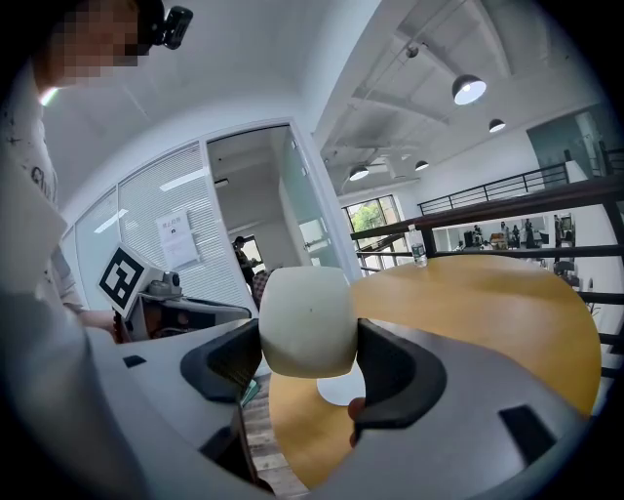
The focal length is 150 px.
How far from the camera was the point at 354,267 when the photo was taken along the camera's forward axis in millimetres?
1379

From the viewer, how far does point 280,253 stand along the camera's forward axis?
4148mm

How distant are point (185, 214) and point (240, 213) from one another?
9.619ft

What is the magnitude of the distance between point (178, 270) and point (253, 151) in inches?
110.75

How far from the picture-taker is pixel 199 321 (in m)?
0.13

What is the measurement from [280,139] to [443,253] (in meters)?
1.94

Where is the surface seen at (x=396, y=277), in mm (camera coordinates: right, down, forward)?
(430, 154, 670)

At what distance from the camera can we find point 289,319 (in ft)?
0.23

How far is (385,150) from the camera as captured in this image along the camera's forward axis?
341.3 centimetres

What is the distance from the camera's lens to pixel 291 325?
70 mm

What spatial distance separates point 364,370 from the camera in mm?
69

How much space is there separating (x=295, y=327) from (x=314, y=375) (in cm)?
3.6

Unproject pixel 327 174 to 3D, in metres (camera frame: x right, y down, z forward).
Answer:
(0.163, -0.713, 1.354)

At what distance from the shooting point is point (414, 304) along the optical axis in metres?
0.42

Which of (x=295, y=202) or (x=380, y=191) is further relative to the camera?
(x=380, y=191)

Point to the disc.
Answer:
(344,388)

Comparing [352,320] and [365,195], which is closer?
[352,320]

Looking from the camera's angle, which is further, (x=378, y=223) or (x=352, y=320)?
(x=378, y=223)
